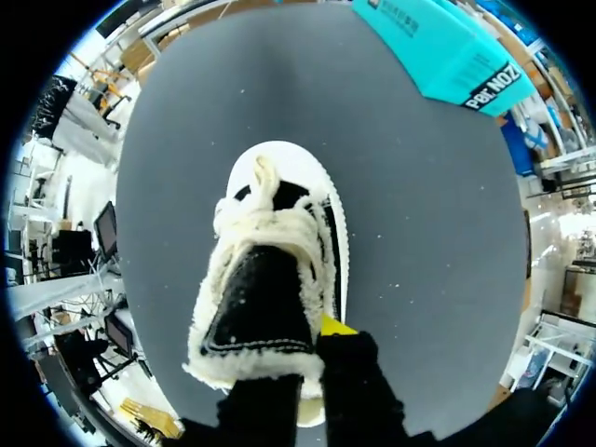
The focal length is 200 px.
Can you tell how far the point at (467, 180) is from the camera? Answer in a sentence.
The distance between the lens and the point at (467, 180) is 19.2 cm.
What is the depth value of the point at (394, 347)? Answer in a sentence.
Seen from the camera, the point at (394, 347) lies at a depth of 18.4 cm.
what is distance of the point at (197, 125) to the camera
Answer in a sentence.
The depth of the point at (197, 125) is 18.4 cm.
